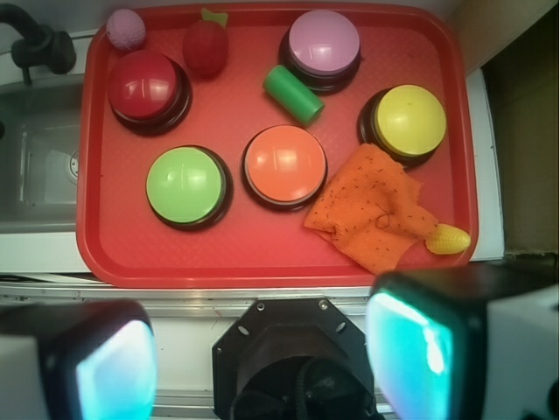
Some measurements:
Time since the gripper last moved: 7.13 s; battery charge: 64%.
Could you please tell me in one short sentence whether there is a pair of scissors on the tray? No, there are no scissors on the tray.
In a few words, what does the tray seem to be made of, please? It seems to be plastic.
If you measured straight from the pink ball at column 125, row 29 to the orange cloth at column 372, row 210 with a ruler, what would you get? 31.5 centimetres.
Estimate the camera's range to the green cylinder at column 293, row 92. 28.3 centimetres.
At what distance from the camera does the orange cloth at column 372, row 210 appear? 28.3 centimetres.
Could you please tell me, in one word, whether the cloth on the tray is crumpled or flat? Crumpled
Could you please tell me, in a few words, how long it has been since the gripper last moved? 7.13 s
